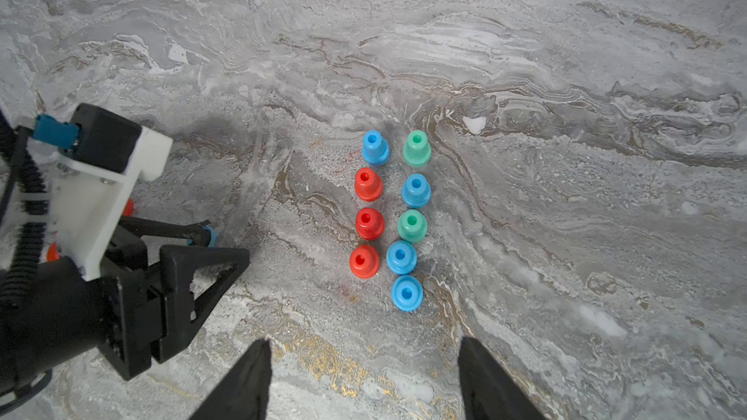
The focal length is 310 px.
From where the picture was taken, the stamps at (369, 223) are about 24.9 cm away.
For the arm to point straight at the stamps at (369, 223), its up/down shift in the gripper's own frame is 5.1 cm down.
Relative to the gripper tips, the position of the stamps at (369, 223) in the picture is higher.
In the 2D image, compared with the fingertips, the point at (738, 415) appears lower.
